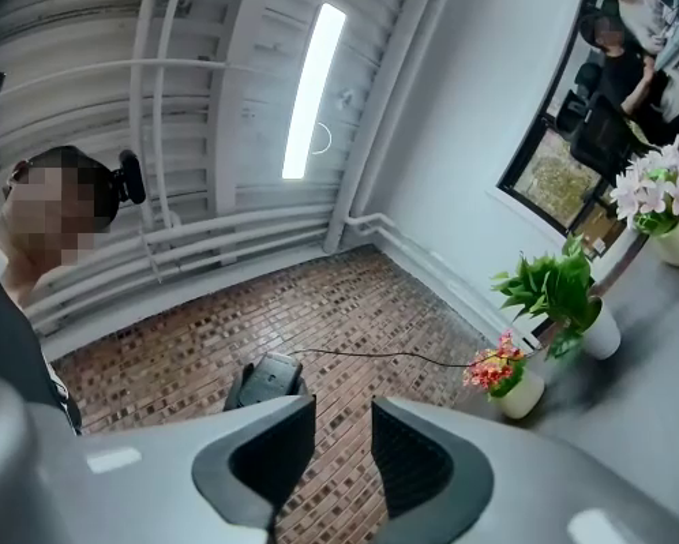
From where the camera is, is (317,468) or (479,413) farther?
(317,468)

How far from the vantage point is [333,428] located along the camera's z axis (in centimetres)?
102.3

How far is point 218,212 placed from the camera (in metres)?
1.495

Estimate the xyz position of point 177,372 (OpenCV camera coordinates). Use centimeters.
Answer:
(-101.5, 59.7, 100.2)

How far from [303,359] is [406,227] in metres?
1.901

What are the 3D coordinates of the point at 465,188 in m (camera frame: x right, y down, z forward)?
(1.266, -0.875, 1.849)

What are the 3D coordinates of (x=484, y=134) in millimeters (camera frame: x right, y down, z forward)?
(1372, -1375, 1567)

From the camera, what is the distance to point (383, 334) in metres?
1.689

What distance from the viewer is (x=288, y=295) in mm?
1750

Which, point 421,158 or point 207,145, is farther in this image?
point 421,158

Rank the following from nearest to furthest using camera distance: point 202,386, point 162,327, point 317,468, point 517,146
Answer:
point 317,468 < point 202,386 < point 162,327 < point 517,146

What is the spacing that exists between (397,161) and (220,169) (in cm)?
188.2

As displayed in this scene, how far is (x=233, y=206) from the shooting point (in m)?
1.559

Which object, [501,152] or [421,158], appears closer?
[501,152]

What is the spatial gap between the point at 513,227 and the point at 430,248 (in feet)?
2.857

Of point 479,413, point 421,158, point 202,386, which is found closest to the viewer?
point 479,413

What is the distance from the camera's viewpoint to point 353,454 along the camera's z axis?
36.52 inches

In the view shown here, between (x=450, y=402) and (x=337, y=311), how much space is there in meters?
1.220

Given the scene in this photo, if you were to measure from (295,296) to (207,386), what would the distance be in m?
0.975

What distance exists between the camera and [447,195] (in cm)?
199.3

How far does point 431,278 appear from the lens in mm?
2373

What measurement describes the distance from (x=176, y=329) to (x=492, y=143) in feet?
10.149

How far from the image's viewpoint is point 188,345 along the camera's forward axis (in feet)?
3.806
